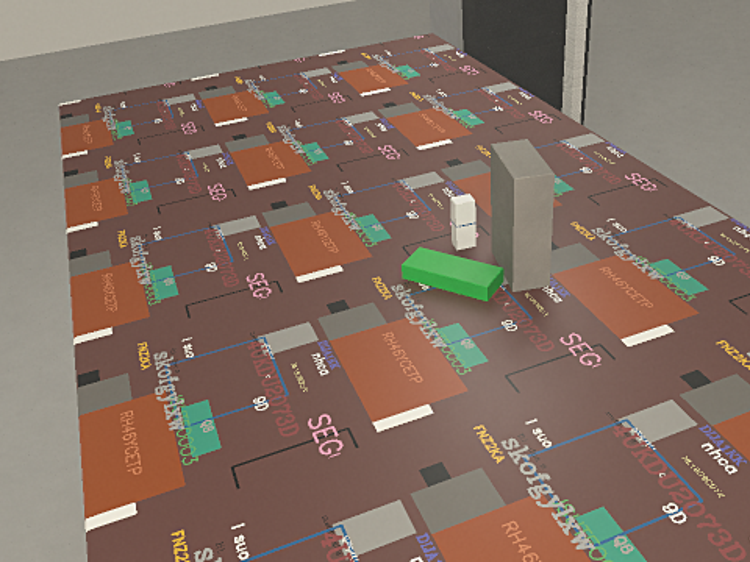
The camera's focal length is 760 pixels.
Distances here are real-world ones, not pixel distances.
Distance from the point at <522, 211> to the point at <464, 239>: 5.0 in
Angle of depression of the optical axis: 34 degrees
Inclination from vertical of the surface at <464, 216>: 0 degrees
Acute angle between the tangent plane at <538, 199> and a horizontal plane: 90 degrees
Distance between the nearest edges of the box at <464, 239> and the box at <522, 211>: 0.7 in
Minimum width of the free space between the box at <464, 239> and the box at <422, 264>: 1.3 in
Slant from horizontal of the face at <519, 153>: 0 degrees
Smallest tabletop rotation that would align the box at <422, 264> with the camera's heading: 54 degrees
